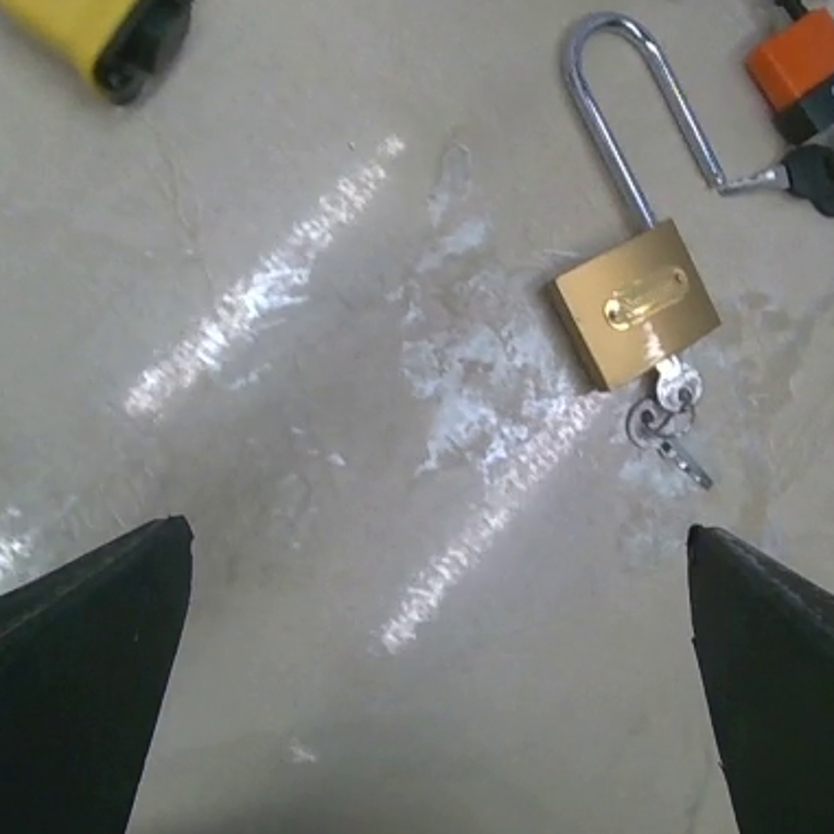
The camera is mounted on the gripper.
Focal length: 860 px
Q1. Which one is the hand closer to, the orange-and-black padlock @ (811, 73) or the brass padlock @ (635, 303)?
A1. The brass padlock

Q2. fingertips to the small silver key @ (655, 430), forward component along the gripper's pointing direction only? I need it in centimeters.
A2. 12.6 centimeters

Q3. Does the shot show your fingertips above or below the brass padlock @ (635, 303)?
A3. Below

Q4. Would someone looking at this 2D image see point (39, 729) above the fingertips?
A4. No

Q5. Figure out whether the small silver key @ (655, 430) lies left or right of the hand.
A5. Right

